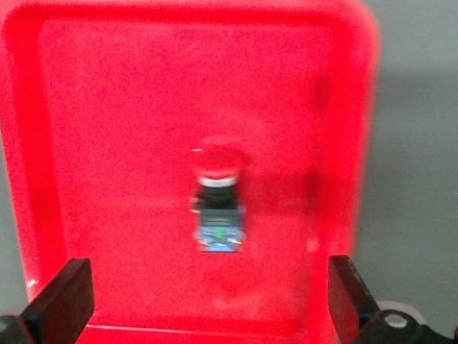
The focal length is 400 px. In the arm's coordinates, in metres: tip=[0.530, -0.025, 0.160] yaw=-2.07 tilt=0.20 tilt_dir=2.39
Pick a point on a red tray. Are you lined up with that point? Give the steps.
Red tray: at (115, 78)
Where the gripper would land: (234, 151)
Error right in the picture ≈ -0.089 m
Error up in the picture ≈ 0.059 m
Picture right, in the arm's axes = (cos(yaw), sin(yaw)) = (cos(-2.07), sin(-2.07)) = (-0.479, -0.878)
Picture up, in the arm's axes = (-sin(yaw), cos(yaw)) = (0.878, -0.479)
Move = error right * picture right + error up * picture up = -0.089 * (-0.479, -0.878) + 0.059 * (0.878, -0.479) = (0.094, 0.050) m
New position = tip + move = (0.530, -0.025) + (0.094, 0.050) = (0.624, 0.025) m
Length of the move = sqrt(0.094^2 + 0.050^2) = 0.106 m
Lined up (within 0.02 m)? 0.106 >= 0.02, so no
